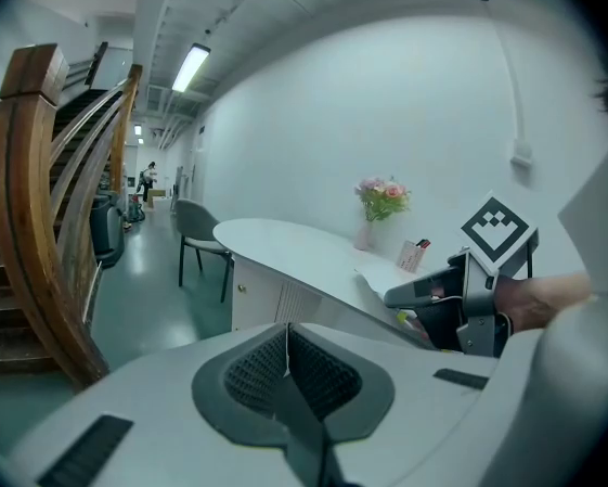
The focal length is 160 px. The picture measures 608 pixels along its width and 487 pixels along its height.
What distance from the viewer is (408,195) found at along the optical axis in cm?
55.5

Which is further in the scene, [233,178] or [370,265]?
[233,178]

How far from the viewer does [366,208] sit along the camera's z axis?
653mm

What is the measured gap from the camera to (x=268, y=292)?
0.506 metres

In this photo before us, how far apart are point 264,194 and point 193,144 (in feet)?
9.173

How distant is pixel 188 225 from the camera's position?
0.924m

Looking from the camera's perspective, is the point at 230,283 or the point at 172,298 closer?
the point at 172,298

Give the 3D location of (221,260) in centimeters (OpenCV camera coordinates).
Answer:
(-98.5, 21.0, 181.4)

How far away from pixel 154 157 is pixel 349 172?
522.3cm

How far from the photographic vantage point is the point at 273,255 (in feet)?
1.420

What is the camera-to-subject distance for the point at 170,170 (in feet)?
10.942

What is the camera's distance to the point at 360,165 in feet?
2.516

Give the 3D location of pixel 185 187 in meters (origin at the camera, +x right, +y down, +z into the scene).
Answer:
(-2.479, -1.220, 2.867)

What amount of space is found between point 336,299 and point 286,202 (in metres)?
0.897

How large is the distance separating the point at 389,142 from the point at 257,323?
0.972 metres

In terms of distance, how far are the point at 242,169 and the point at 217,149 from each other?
84.7cm

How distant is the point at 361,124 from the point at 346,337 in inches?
38.10

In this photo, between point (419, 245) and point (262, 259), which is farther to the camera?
point (419, 245)

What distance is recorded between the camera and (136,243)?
1612 mm

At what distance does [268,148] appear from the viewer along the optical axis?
1182 mm

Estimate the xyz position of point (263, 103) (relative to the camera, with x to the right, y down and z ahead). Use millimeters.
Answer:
(-328, -1259, 1181)

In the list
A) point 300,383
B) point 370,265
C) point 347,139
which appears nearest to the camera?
point 300,383

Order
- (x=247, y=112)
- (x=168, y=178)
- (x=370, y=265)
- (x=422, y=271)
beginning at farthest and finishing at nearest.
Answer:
(x=168, y=178) > (x=247, y=112) > (x=422, y=271) > (x=370, y=265)
